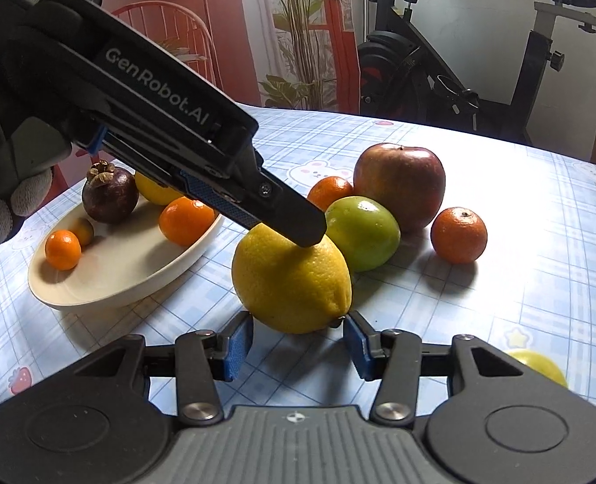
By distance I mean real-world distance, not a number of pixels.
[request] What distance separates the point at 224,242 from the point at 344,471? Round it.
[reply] 22 centimeters
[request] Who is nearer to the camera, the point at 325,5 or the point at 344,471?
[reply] the point at 344,471
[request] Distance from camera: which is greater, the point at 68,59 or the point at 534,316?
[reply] the point at 534,316
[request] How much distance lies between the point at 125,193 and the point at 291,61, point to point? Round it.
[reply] 86 centimeters
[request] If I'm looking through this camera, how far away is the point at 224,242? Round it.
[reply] 25 centimeters
